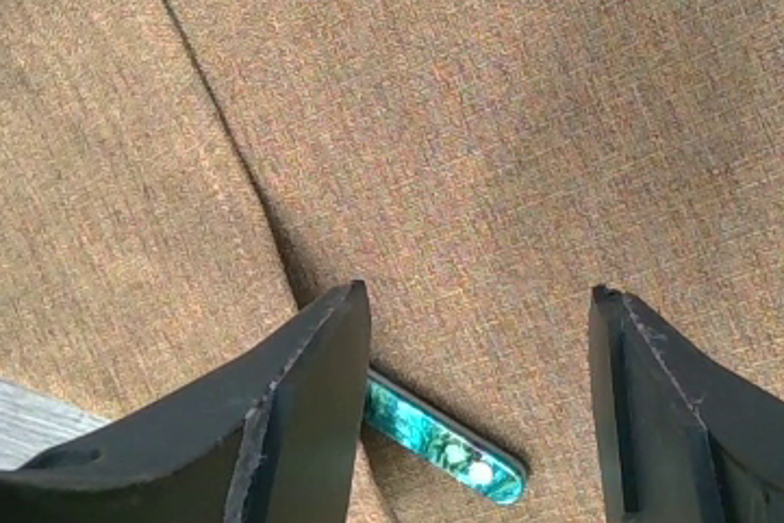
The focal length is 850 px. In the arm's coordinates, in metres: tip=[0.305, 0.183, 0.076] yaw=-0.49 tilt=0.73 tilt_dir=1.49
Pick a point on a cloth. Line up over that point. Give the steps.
Cloth: pixel (485, 5)
Where the gripper would land: (570, 234)
Offset right in the picture ≈ -0.021 m
Offset up in the picture ≈ 0.054 m
Picture right, in the arm's axes = (cos(yaw), sin(yaw)) = (cos(-0.49), sin(-0.49)) = (0.882, -0.471)
Picture up, in the arm's axes = (-sin(yaw), cos(yaw)) = (0.471, 0.882)
Move = offset right * picture right + offset up * picture up = -0.021 * (0.882, -0.471) + 0.054 * (0.471, 0.882) = (0.007, 0.058) m
Goal = tip + move = (0.305, 0.183) + (0.007, 0.058) = (0.312, 0.241) m
Distance to move = sqrt(0.007^2 + 0.058^2) = 0.058 m
Already lined up (within 0.02 m)? 0.058 >= 0.02, so no
